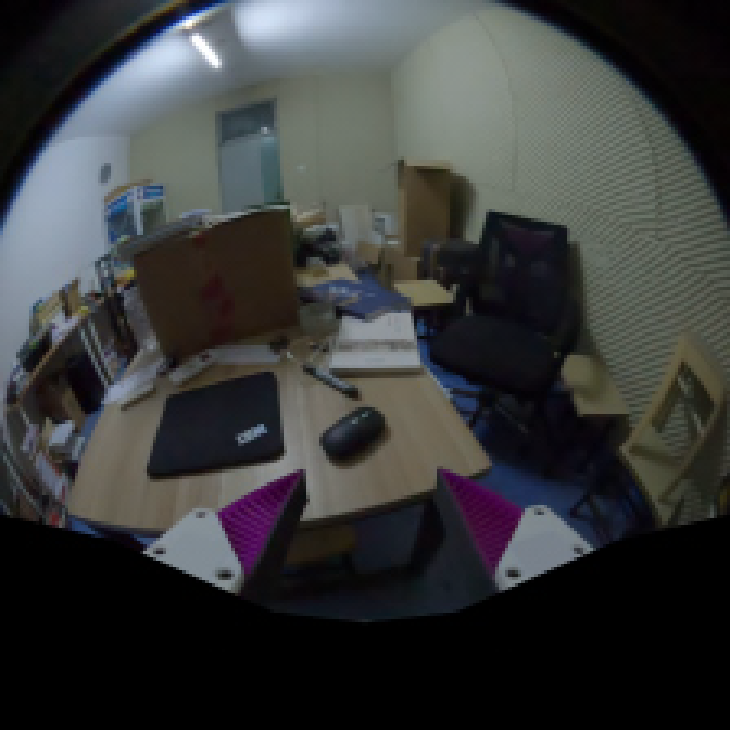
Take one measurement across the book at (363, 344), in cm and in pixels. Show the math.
True size ≈ 17.7 cm
Edge pixels: (332, 347), (416, 341)
Size in the image = √((416 - 332)² + (347 - 341)²) = 84 px
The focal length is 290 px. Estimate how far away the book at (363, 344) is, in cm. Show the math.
Distance from the camera = focal length × true size / size in the image = 290 × 17.7 / 84 = 61.1 cm
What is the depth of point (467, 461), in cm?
35.5
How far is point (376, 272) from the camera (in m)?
2.818
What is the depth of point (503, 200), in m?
1.439
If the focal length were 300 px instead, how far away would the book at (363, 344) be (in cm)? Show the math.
Distance from the camera = focal length × true size / size in the image = 300 × 17.7 / 84 = 63.2 cm
